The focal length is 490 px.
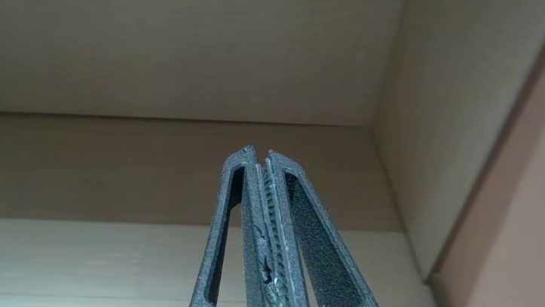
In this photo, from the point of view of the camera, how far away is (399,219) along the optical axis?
3.591 feet

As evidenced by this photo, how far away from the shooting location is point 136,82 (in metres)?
1.23

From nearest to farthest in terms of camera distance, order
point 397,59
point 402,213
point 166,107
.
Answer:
point 402,213, point 397,59, point 166,107

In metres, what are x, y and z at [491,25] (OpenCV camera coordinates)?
(0.326, -0.191, 0.780)

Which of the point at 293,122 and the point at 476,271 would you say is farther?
the point at 293,122

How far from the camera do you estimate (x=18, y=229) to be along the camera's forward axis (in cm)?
96.2

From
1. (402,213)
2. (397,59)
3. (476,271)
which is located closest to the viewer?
(476,271)

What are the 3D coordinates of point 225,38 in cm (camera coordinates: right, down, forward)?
(-11.7, -27.2, 117.4)

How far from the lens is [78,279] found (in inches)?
34.98

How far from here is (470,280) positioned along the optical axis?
817 mm

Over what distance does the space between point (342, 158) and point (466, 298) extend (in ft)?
1.64

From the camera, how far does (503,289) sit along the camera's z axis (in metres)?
0.73

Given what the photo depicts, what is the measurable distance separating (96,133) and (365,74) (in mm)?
696

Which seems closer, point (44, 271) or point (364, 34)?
point (44, 271)

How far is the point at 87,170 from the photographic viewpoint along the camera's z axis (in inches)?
44.05

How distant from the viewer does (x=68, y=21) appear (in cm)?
111.9

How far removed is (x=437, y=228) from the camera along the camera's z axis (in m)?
0.92

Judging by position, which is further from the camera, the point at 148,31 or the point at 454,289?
the point at 148,31

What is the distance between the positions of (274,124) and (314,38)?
256 millimetres

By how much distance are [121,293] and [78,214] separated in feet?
0.76

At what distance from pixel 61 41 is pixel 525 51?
0.97m

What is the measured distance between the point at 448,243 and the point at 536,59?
354 millimetres

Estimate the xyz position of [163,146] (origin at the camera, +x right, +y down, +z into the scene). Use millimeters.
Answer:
(-277, -17, 1210)
